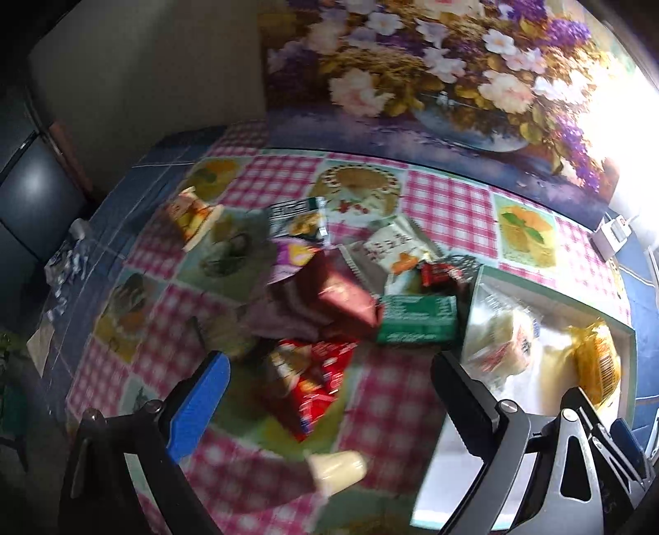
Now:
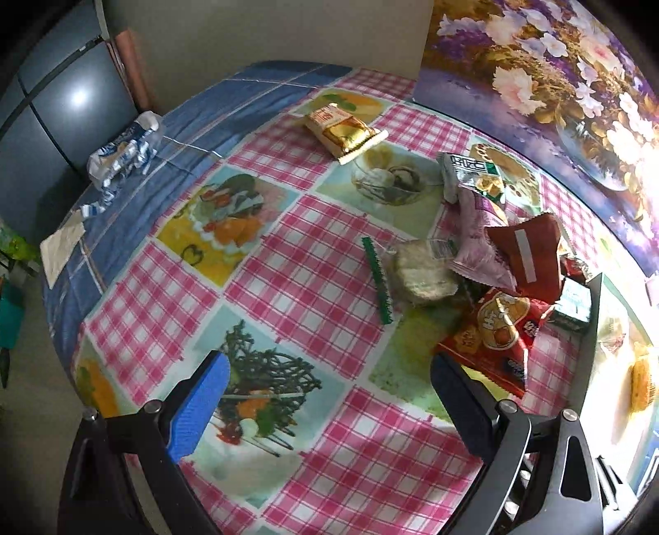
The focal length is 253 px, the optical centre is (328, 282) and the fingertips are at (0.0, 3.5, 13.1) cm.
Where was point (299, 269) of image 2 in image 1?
[166, 346]
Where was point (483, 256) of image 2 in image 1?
[262, 315]
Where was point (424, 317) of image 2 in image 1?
[245, 371]
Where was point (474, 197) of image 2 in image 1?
[277, 250]
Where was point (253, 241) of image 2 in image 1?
[142, 329]
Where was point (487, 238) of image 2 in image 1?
[269, 296]
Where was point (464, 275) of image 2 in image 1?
[256, 334]
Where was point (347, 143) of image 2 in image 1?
[187, 231]
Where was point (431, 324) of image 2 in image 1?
[250, 375]
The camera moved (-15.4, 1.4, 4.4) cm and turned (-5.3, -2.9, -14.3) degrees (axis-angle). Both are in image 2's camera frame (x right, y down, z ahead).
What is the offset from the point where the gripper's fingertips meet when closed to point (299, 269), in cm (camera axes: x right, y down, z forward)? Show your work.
In image 1: (166, 346)
Lens distortion: too large to triangulate
Depth by eye ≈ 20.1 cm
Right of the camera = (x − centre x) × depth / focal length = (299 − 328) × 20.1 / 253 = -2.3 cm
Down from the camera = (y − centre y) × depth / focal length = (269 − 282) × 20.1 / 253 = -1.0 cm
Offset = (right, down, depth) − fingertips = (-2.3, -1.0, 20.1) − (0.0, 3.5, 13.1) = (-2.3, -4.5, 7.0) cm
Is that point where the fingertips would close? no
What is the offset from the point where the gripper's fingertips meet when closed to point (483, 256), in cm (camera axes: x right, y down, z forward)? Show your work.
In image 1: (262, 315)
Lens distortion: too large to triangulate
Depth by eye ≈ 15.5 cm
Right of the camera ≈ 11.0 cm
Down from the camera ≈ -1.8 cm
Offset = (right, down, depth) − fingertips = (11.0, -1.8, 15.5) − (0.0, 3.5, 13.1) = (11.0, -5.3, 2.4) cm
Is that point where the fingertips would close? no
